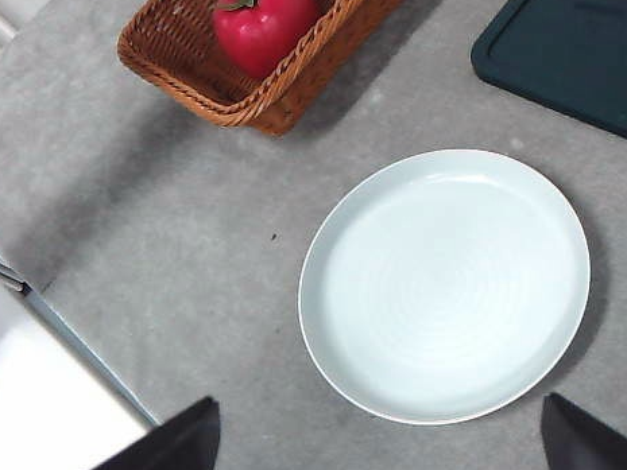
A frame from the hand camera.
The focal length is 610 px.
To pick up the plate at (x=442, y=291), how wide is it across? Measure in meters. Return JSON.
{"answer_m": 0.184}
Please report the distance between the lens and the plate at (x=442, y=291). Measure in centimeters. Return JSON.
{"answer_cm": 38.8}
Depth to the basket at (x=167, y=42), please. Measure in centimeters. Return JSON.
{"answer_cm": 54.8}
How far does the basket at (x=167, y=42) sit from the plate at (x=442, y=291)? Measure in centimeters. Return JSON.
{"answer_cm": 35.5}
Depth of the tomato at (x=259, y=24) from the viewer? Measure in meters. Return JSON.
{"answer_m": 0.464}
